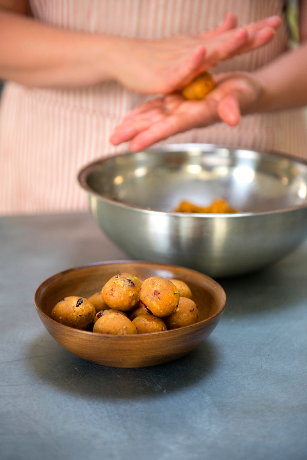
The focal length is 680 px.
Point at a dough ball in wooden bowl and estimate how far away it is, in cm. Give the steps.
Position in the image: (74, 312)
Opposite edges: (52, 309), (94, 314)
Apparent span = sqrt((94 - 52)^2 + (314 - 309)^2) = 42 px
True span ≈ 3.6 cm
Distance from the camera = focal length * true span / apparent span = 680 * 3.6 / 42 = 58.3 cm
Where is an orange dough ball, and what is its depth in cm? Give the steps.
Position in the image: (114, 325)
Opposite edges: (94, 324), (134, 327)
Apparent span = sqrt((134 - 94)^2 + (327 - 324)^2) = 40 px
True span ≈ 3.3 cm
Distance from the camera = focal length * true span / apparent span = 680 * 3.3 / 40 = 56.1 cm
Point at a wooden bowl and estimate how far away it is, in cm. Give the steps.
Position in the image: (138, 342)
Opposite edges: (37, 311), (219, 317)
Apparent span = sqrt((219 - 37)^2 + (317 - 311)^2) = 182 px
True span ≈ 15.1 cm
Distance from the camera = focal length * true span / apparent span = 680 * 15.1 / 182 = 56.4 cm
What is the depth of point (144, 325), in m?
0.568
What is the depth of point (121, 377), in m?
0.576
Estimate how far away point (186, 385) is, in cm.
56.8
